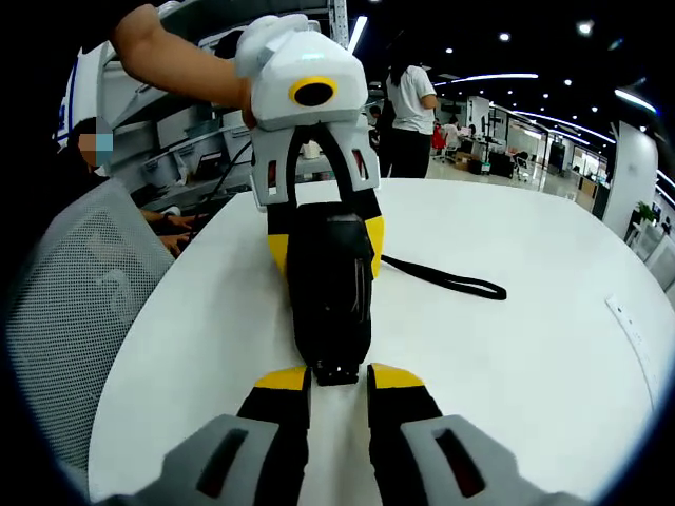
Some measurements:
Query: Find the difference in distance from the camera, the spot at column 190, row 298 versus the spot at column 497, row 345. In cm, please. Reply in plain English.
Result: Close to 5.6 cm.
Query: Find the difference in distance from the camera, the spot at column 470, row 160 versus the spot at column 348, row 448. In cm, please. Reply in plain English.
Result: Close to 347.0 cm.
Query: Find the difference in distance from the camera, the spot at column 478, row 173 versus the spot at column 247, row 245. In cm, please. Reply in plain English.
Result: Close to 328.8 cm.
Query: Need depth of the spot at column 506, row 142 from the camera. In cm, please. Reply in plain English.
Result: The depth is 382.3 cm.
